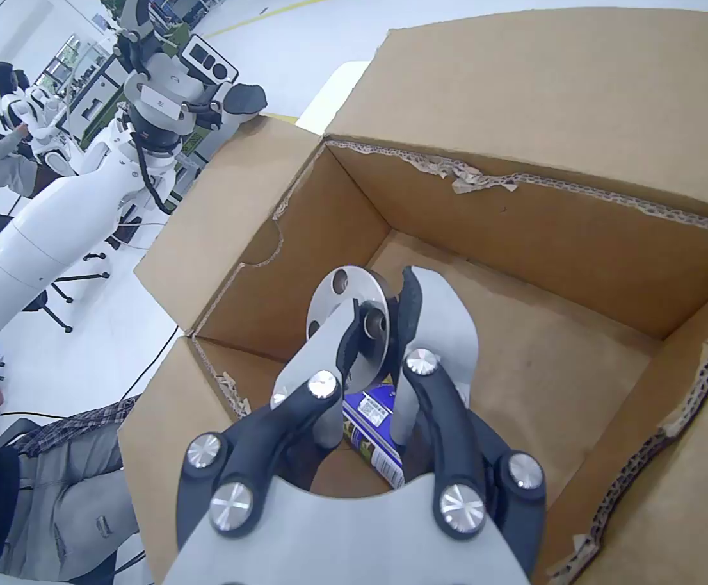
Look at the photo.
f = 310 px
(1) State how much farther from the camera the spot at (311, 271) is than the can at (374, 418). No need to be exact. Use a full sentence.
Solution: The spot at (311, 271) is farther from the camera than the can at (374, 418) by 8 cm.
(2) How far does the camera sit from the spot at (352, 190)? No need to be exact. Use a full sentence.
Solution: From the lens, the spot at (352, 190) is about 32 cm away.
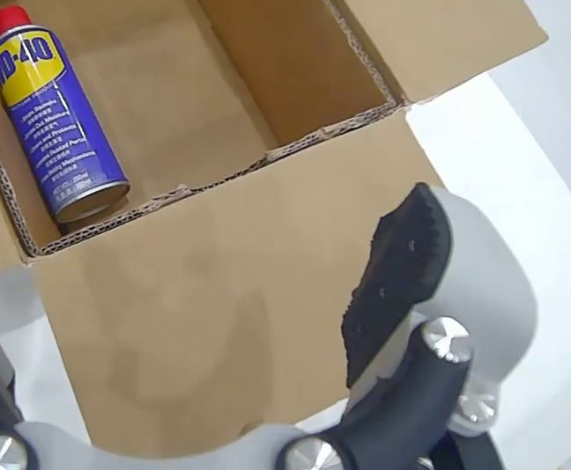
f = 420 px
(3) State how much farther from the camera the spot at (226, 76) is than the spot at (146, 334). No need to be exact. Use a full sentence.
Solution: The spot at (226, 76) is farther from the camera than the spot at (146, 334) by 20 cm.
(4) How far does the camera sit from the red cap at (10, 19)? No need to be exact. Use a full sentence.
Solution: From the lens, the red cap at (10, 19) is about 29 cm away.
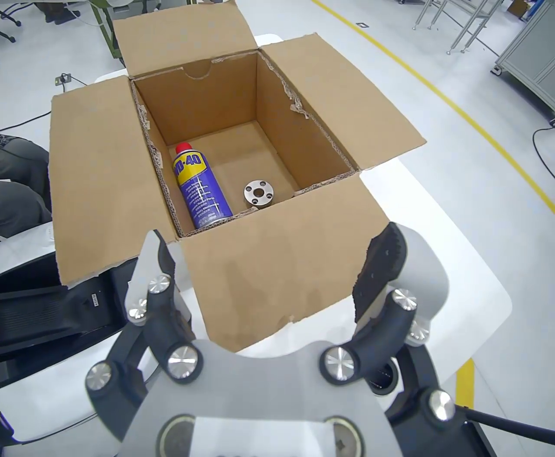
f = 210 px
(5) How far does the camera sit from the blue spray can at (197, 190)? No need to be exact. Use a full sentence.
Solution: From the lens, the blue spray can at (197, 190) is about 34 cm away.
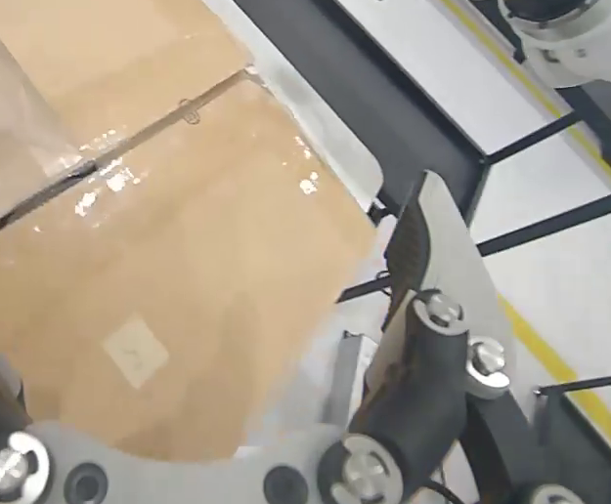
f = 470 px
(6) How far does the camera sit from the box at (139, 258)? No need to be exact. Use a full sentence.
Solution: From the lens, the box at (139, 258) is about 18 cm away.
